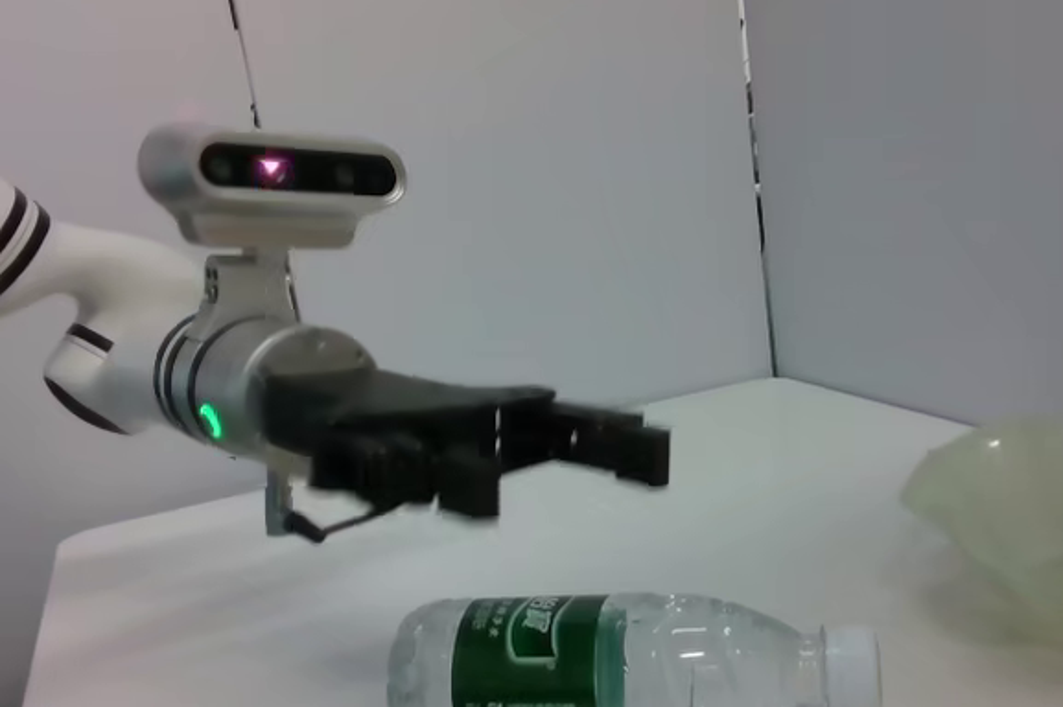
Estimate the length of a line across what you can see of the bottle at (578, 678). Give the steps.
Physical size ≈ 17.6 cm
Opposite edges: (389, 674), (879, 685)
Size in the image = √((879 - 389)² + (685 - 674)²) = 490 px
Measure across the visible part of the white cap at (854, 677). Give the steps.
Physical size ≈ 1.7 cm
Opposite edges: (828, 680), (879, 676)
Size in the image = √((879 - 828)² + (680 - 676)²) = 51 px
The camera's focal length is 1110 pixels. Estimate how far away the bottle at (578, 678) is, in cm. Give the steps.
Depth = focal length · physical size / size in the image = 1110 · 17.6 / 490 = 39.9 cm
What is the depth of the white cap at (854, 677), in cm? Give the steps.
Depth = focal length · physical size / size in the image = 1110 · 1.7 / 51 = 37.0 cm
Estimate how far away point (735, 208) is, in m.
0.958
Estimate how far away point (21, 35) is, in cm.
74.9
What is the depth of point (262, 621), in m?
0.594
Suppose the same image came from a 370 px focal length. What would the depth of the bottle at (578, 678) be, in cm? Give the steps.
Depth = focal length · physical size / size in the image = 370 · 17.6 / 490 = 13.3 cm
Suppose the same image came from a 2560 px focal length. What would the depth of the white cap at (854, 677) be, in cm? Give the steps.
Depth = focal length · physical size / size in the image = 2560 · 1.7 / 51 = 85.3 cm
